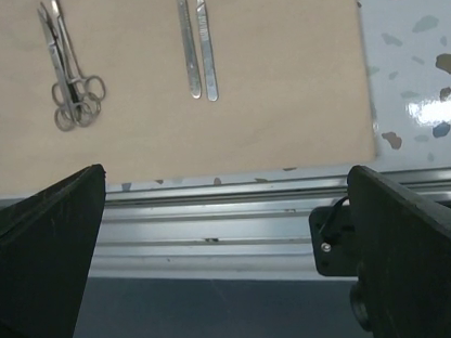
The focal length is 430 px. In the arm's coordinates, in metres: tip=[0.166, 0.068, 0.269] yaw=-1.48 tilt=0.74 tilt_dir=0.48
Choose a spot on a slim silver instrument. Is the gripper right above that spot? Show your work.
Slim silver instrument: pixel (205, 41)
Where the gripper would land: (320, 89)
Offset right in the picture ≈ -0.112 m
Offset up in the picture ≈ 0.043 m
Picture right, in the arm's axes = (cos(yaw), sin(yaw)) = (cos(-1.48), sin(-1.48)) = (0.091, -0.996)
Picture up, in the arm's axes = (-sin(yaw), cos(yaw)) = (0.996, 0.091)
Move = offset right × picture right + offset up × picture up = -0.112 × (0.091, -0.996) + 0.043 × (0.996, 0.091) = (0.033, 0.115) m
Goal = tip + move = (0.166, 0.068) + (0.033, 0.115) = (0.199, 0.183) m
Distance to move = √(0.033² + 0.115²) = 0.120 m
Lined up (within 0.02 m)? 0.120 ≥ 0.02, so no
